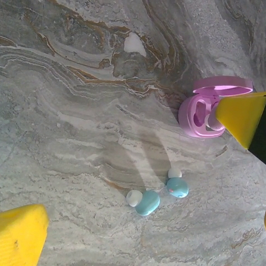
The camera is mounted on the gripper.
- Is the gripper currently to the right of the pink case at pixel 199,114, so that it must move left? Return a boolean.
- false
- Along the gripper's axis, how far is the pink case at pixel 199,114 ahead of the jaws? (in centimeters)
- ~12.1 cm
